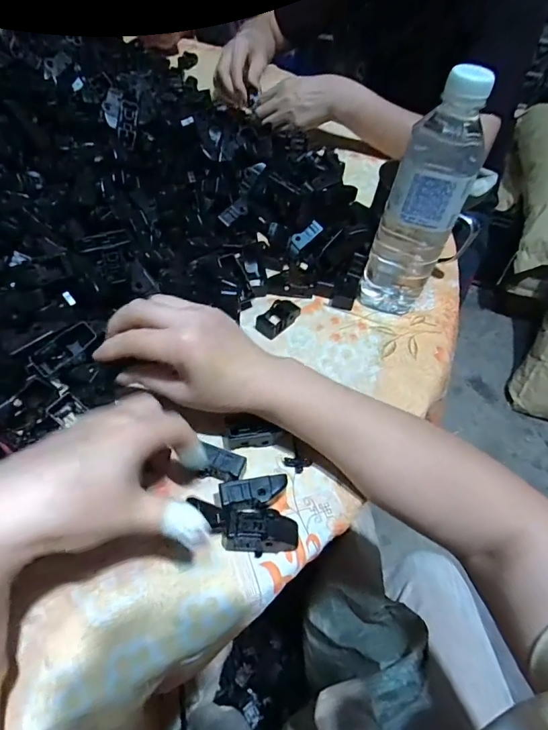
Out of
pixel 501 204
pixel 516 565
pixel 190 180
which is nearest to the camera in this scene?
pixel 516 565

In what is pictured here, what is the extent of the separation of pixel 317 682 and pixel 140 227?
70.0cm

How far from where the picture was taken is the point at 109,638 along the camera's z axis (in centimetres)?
26.1

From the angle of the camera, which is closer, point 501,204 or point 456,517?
point 456,517

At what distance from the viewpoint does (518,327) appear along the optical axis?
5.238 ft

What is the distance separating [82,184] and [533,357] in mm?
1429

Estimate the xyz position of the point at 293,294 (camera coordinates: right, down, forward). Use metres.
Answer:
(0.020, -0.074, 0.459)

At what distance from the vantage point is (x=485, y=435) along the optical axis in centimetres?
137.0

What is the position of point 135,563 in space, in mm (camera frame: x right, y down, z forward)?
(-92, 131, 289)

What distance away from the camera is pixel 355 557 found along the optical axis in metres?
0.561

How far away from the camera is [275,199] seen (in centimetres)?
49.9

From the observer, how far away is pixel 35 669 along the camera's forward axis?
0.249 m

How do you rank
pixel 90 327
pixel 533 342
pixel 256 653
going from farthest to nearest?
pixel 533 342
pixel 256 653
pixel 90 327

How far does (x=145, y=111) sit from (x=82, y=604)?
473 mm

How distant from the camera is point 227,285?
1.359ft

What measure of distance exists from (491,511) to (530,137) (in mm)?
1982

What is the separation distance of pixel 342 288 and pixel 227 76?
0.464m

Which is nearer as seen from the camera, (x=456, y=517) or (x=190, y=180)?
(x=456, y=517)

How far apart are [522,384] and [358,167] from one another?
1.038 m

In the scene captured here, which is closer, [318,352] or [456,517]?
[456,517]

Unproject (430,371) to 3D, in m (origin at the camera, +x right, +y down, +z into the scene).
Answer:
(0.148, 0.006, 0.415)

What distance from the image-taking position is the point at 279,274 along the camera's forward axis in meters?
0.462

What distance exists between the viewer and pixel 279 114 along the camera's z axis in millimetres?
643
